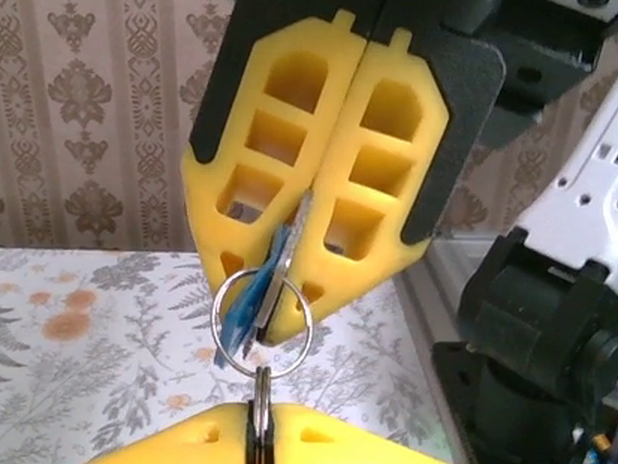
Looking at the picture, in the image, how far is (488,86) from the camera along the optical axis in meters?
0.11

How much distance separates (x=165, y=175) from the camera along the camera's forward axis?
64.4 centimetres

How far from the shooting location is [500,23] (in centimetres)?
13.4

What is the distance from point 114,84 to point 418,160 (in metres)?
0.55

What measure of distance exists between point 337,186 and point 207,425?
0.166ft

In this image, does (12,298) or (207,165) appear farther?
(12,298)

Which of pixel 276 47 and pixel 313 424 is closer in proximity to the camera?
pixel 313 424

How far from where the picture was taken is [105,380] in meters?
0.45

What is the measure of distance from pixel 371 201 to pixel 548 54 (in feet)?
0.19

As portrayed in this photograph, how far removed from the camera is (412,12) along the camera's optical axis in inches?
4.27

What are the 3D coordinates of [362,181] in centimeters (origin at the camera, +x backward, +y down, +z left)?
(-11.8, -1.0, -1.1)

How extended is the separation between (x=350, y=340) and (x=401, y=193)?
41.2 cm

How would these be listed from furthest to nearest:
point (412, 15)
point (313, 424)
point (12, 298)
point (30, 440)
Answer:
point (12, 298) > point (30, 440) > point (412, 15) > point (313, 424)

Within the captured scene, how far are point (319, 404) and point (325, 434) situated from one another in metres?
0.38

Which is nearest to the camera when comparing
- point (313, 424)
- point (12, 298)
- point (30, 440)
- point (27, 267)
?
point (313, 424)

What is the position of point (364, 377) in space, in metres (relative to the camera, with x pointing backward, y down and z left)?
(-0.472, 0.116, -0.043)

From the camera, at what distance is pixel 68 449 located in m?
0.39

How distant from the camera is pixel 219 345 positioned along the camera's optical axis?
11.3 centimetres

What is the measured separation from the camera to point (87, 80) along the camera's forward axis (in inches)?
23.13

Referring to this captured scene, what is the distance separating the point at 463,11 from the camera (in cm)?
10.9

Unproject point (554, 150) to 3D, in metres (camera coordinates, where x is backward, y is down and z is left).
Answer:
(-0.667, -0.090, -0.268)

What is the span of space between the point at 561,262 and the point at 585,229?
0.02 meters
